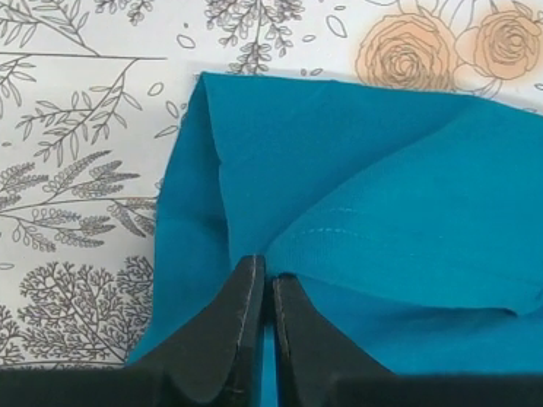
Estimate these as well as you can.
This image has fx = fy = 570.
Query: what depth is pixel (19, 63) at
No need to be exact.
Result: Estimated at 0.21 m.
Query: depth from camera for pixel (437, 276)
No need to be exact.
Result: 0.21 m from the camera.
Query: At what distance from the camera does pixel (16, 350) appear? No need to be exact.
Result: Looks like 0.22 m.
